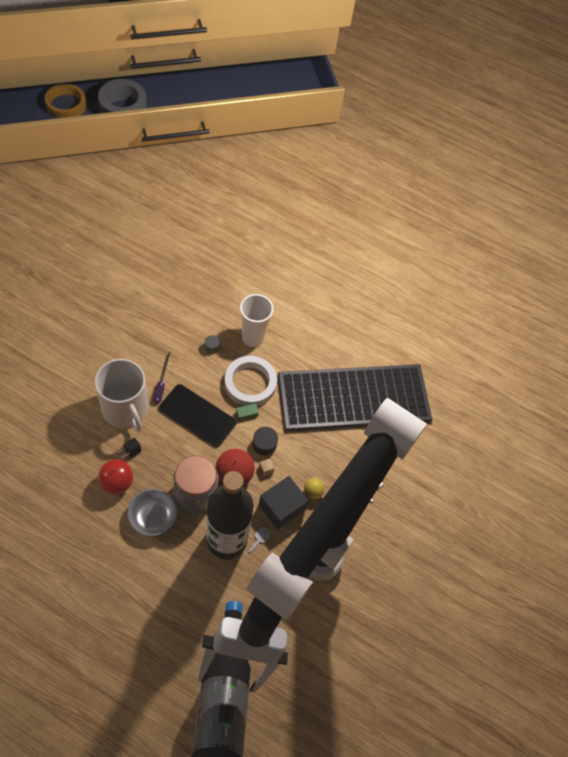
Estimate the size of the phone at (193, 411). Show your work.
Actual size ≈ 14.5 cm
Edges: (168, 395), (228, 435)
Size in pixels = sqrt((228 - 168)^2 + (435 - 395)^2) = 72 px
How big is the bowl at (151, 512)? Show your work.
Actual size ≈ 8.9 cm
Edges: (128, 512), (177, 512)
Size in pixels = 177 - 128 = 49 px
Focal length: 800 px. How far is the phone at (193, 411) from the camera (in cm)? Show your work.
Distance = focal length * actual size / size in pixels = 800 * 14.5 / 72 = 161.1 cm
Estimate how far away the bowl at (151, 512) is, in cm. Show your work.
Distance = focal length * actual size / size in pixels = 800 * 8.9 / 49 = 145.3 cm
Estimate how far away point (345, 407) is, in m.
1.614
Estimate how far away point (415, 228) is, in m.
1.873
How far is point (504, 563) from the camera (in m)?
1.510
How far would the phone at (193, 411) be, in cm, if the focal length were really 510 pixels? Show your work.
Distance = focal length * actual size / size in pixels = 510 * 14.5 / 72 = 102.7 cm
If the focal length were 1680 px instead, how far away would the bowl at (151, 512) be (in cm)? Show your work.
Distance = focal length * actual size / size in pixels = 1680 * 8.9 / 49 = 305.1 cm
